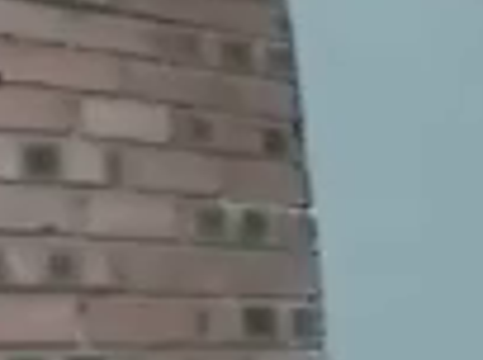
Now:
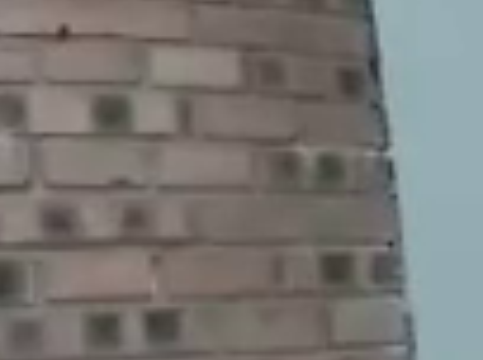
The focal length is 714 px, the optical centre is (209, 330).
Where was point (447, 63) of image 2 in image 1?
[369, 126]
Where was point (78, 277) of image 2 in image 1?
[2, 321]
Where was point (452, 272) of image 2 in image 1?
[370, 326]
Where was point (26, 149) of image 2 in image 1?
out of view
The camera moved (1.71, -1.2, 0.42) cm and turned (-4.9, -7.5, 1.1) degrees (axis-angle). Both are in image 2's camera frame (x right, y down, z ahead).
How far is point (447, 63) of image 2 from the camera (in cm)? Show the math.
In image 1: (369, 126)
Lens distortion: too large to triangulate
Depth ≈ 71.2 cm
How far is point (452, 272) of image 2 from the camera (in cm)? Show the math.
In image 1: (370, 326)
Lens distortion: too large to triangulate
Depth ≈ 73.2 cm
